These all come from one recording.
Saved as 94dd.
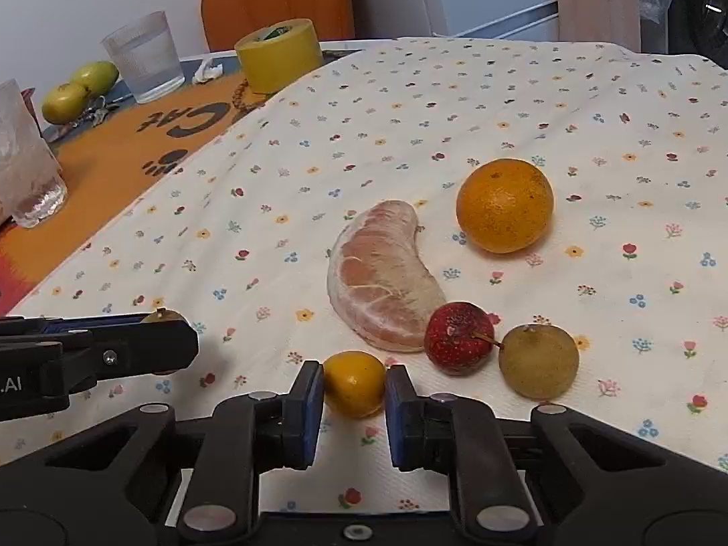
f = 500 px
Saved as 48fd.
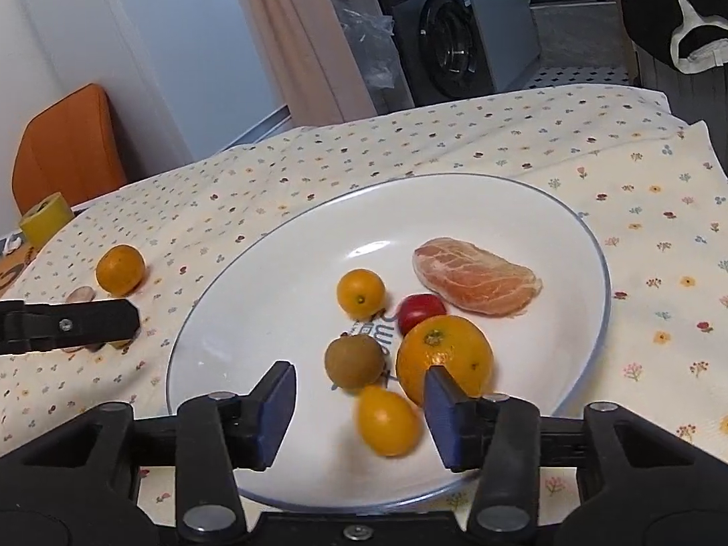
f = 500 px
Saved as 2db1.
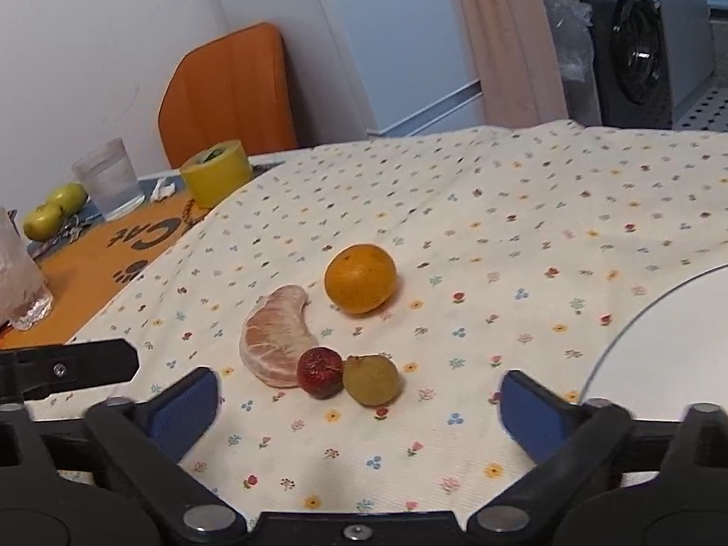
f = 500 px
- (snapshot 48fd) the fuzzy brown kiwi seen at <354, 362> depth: 8.3 inches
